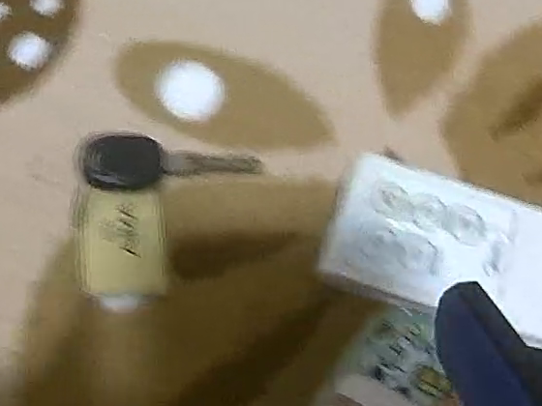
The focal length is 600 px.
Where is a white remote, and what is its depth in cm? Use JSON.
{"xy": [472, 254], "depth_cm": 18.8}
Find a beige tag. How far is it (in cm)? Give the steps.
Location: (118, 245)
Edge pixels: (78, 243), (165, 241)
Size in pixels = sqrt((165 - 78)^2 + (243 - 241)^2) = 87 px
Real size ≈ 3.1 cm
Depth = focal length * real size / size in pixels = 600 * 3.1 / 87 = 21.4 cm
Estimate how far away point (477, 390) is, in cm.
8.4
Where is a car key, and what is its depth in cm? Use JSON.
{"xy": [128, 159], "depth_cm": 22.2}
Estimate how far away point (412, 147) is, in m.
0.226
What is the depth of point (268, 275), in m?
0.204
